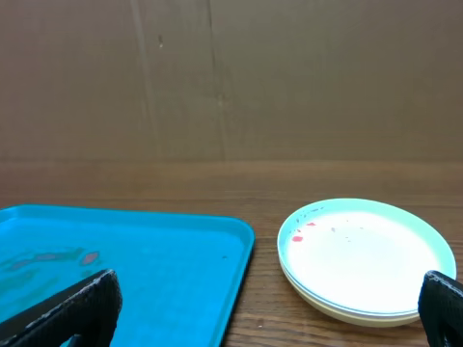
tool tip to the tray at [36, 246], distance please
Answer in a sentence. The Euclidean distance from the gripper fingertips to the tray at [36, 246] is 17.7 inches.
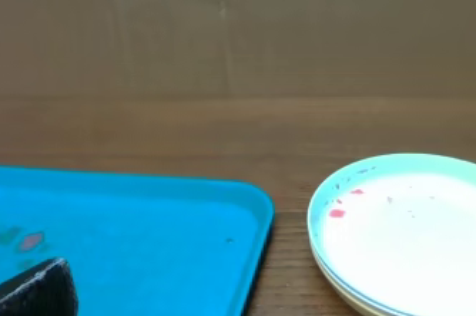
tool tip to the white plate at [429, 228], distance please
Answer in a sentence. The Euclidean distance from the gripper fingertips to the white plate at [429, 228] is 12.2 inches.
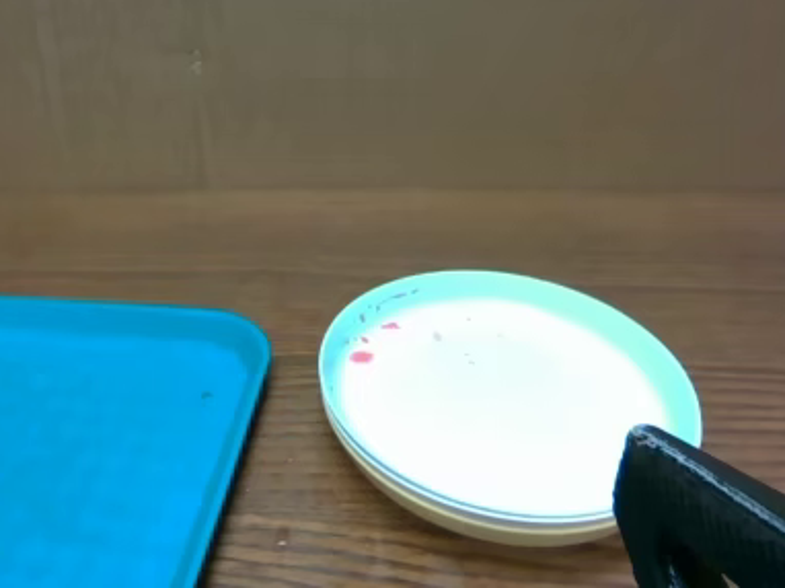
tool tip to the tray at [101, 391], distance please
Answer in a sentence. The Euclidean distance from the gripper fingertips to the tray at [101, 391] is 12.5 inches.
